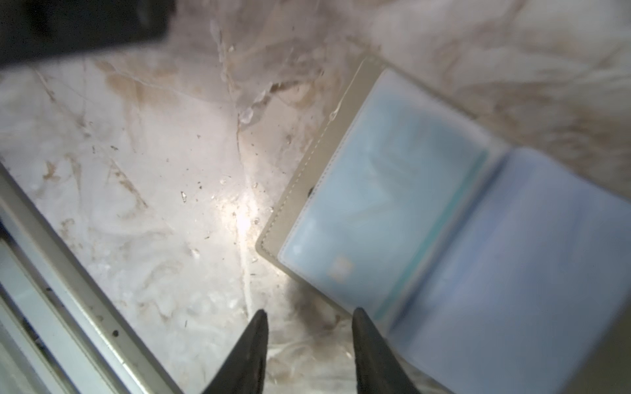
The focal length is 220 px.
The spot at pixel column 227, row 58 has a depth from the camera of 12.0 centimeters.
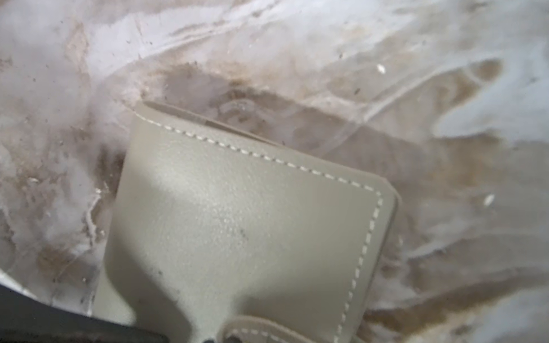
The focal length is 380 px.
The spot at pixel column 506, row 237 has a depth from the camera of 10.4 centimeters.
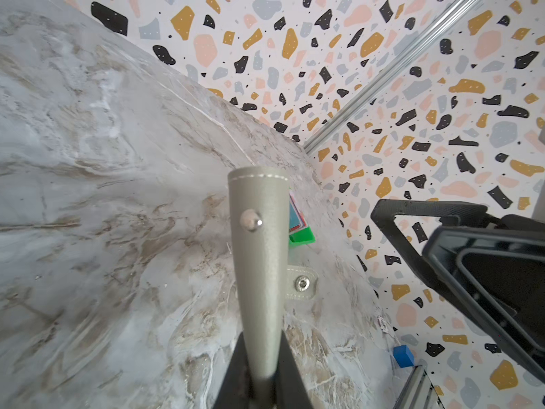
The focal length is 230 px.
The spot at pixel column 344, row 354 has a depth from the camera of 40.4 centimeters.
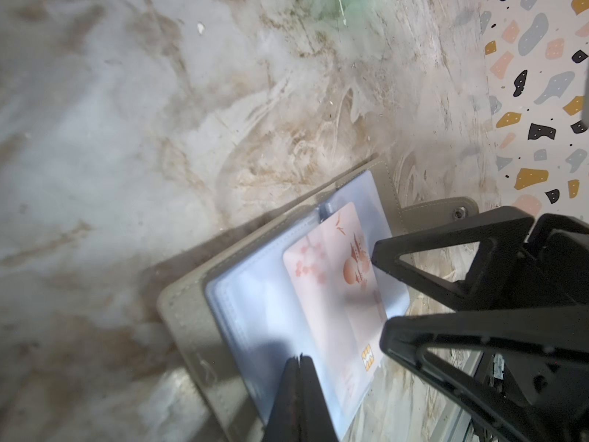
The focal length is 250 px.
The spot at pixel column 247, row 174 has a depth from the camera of 10.5 centimeters.
